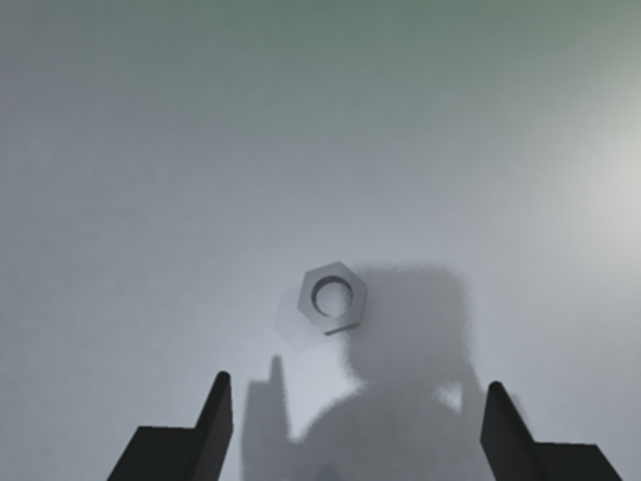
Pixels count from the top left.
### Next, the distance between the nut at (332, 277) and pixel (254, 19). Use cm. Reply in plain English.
The distance is about 15.1 centimetres.

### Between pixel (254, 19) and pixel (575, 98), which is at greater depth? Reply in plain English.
Pixel (254, 19) is further.

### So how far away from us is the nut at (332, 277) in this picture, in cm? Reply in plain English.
About 18.5 centimetres.

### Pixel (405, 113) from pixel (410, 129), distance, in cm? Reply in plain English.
That's roughly 0.9 centimetres.

